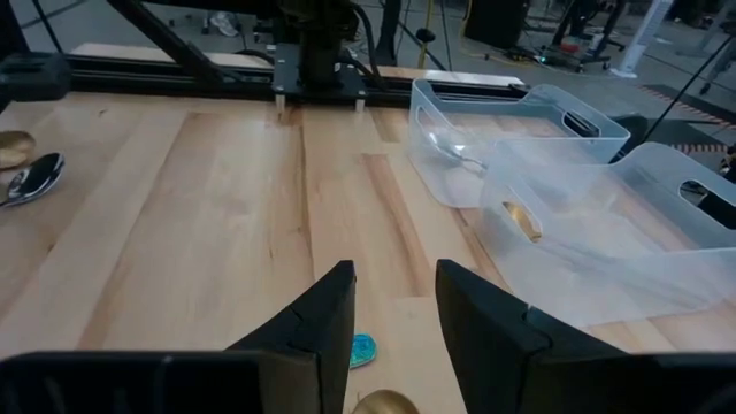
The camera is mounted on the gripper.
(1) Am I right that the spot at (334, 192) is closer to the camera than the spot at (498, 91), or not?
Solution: Yes.
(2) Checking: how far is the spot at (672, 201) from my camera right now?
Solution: 35 centimetres.
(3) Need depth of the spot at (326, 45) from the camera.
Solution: 47 centimetres.
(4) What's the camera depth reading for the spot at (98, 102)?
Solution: 44 centimetres.
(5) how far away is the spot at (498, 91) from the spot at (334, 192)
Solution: 38 centimetres.
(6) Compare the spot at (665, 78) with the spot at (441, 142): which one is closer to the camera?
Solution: The spot at (441, 142).
